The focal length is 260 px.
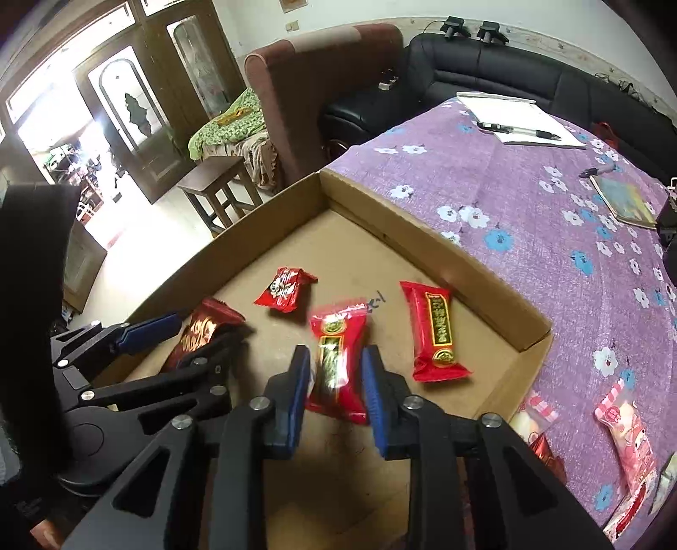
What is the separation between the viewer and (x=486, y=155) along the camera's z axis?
242 mm

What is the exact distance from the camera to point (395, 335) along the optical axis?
0.500 ft

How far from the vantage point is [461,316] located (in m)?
0.15

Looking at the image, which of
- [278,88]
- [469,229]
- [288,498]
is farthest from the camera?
[278,88]

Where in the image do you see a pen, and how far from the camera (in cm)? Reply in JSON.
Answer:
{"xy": [520, 130], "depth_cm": 26.2}

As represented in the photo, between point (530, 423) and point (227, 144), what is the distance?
6.239 feet

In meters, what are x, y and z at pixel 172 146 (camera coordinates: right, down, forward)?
(-1.788, -1.505, 2.124)

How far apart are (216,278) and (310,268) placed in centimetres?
7.7

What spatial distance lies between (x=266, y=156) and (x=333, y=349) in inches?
54.13

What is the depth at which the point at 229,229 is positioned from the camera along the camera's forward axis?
0.589 feet

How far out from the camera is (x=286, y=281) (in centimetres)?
16.8

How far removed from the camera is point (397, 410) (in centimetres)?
7.3

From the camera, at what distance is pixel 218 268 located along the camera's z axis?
0.19 metres

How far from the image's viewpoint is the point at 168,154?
2136mm

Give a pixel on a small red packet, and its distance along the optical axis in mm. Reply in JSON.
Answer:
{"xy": [285, 293], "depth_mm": 164}

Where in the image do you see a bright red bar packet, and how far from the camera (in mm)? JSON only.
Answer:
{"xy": [339, 359], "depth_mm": 131}

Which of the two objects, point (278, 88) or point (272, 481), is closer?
point (272, 481)

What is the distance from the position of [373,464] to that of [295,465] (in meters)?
0.04

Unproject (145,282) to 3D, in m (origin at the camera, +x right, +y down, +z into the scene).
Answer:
(-1.337, -0.013, 1.463)

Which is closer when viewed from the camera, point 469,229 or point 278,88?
point 469,229
